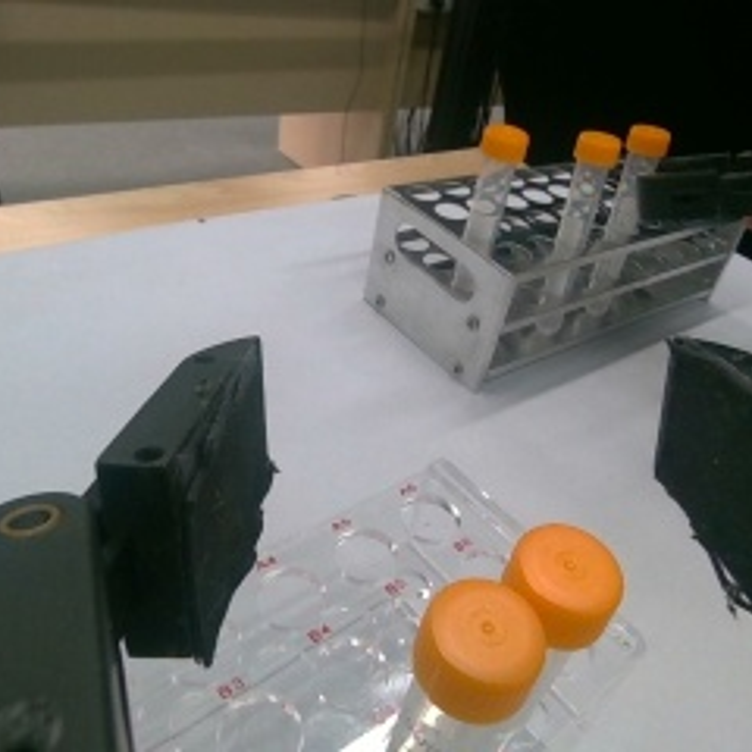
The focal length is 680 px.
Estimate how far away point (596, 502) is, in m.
0.313
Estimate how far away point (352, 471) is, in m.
0.305
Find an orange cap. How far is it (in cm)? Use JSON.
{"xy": [562, 571], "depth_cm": 12.3}
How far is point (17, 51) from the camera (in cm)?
133.2
